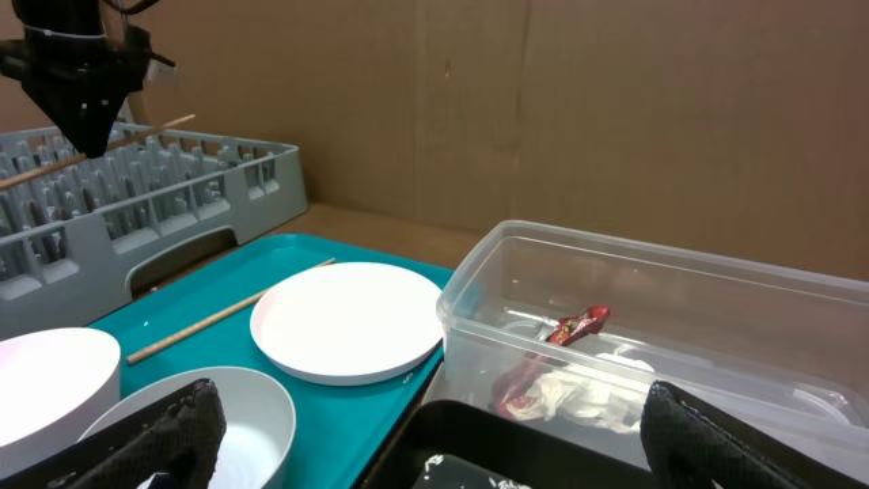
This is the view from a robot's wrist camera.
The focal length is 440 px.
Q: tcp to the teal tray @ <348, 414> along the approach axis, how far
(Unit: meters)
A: 0.173 meters more.
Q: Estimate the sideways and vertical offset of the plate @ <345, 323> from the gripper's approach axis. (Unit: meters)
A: To line the gripper up with the plate @ <345, 323> in its own frame, it should move 0.084 meters to the left and 0.175 meters down.
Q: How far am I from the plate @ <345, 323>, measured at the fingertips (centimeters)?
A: My estimate: 34.1 centimeters.
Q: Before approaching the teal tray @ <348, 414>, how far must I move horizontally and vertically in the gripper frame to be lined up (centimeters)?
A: To center the teal tray @ <348, 414> on the tool axis, the gripper moves 6.3 centimeters to the left and 18.2 centimeters down.
